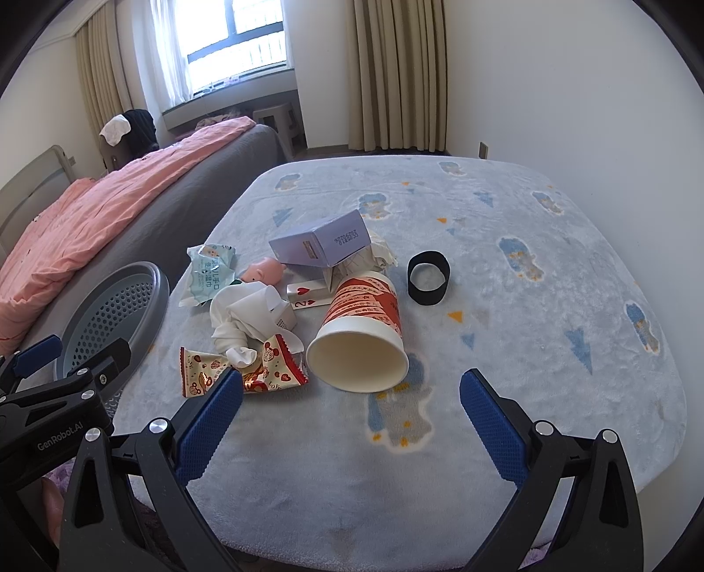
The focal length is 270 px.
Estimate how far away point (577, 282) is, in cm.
26.0
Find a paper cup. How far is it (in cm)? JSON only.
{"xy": [359, 331], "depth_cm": 16.3}
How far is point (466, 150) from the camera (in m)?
1.305
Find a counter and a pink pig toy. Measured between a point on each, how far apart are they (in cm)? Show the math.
Counter: pixel (528, 246), depth ≈ 31.4 cm
Pink pig toy: pixel (263, 271), depth ≈ 27.5 cm
Offset in the image plane ≈ 34.0 cm
Depth offset = 31.4 - 27.5 = 3.9 cm
Total distance = √(offset in the image plane² + depth offset²) = √(34.0² + 3.9²) = 34.2 cm
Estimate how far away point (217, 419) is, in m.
0.082
